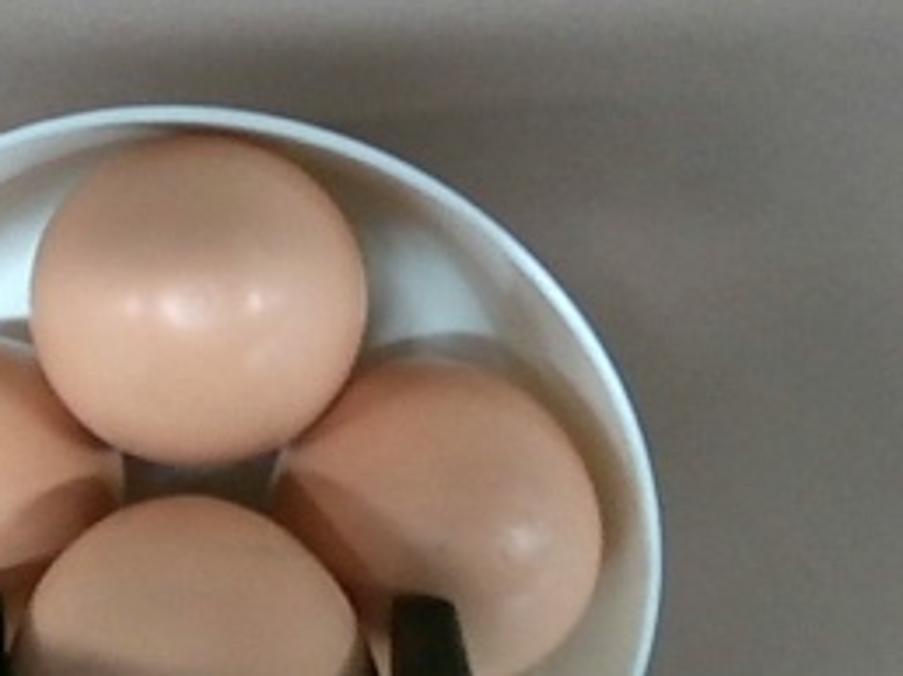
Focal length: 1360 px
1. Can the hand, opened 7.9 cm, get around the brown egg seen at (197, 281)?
Yes.
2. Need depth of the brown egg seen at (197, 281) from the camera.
156 mm from the camera.
